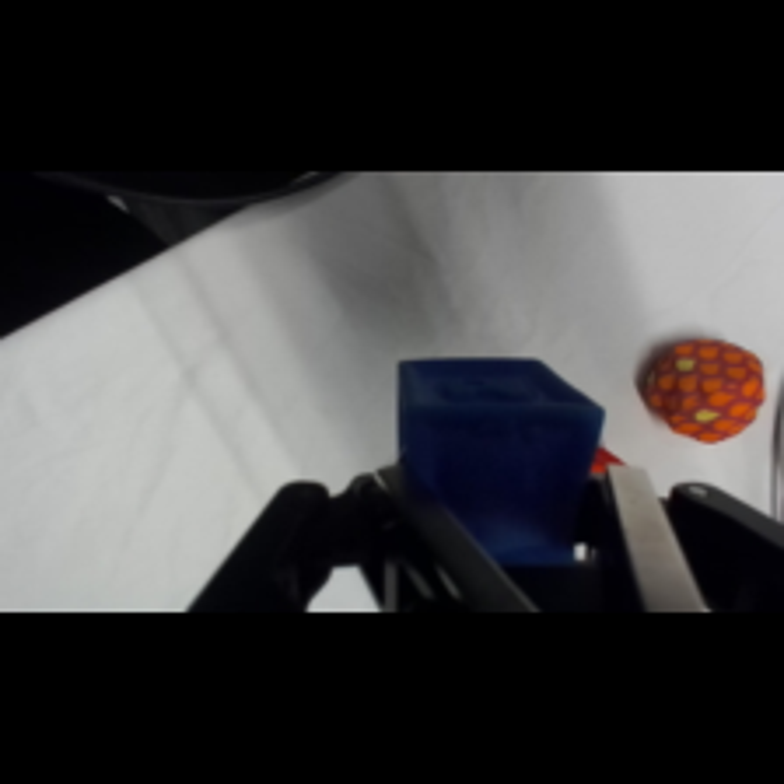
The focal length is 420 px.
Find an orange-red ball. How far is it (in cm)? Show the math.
Position in the image: (701, 386)
Edges: (683, 432), (717, 340)
Size in the image = √((717 − 683)² + (432 − 340)²) = 98 px
True size ≈ 6.7 cm
Distance = focal length × true size / size in the image = 420 × 6.7 / 98 = 28.7 cm
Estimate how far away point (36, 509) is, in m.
0.349
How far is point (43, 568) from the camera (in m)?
0.361
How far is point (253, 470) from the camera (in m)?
0.342
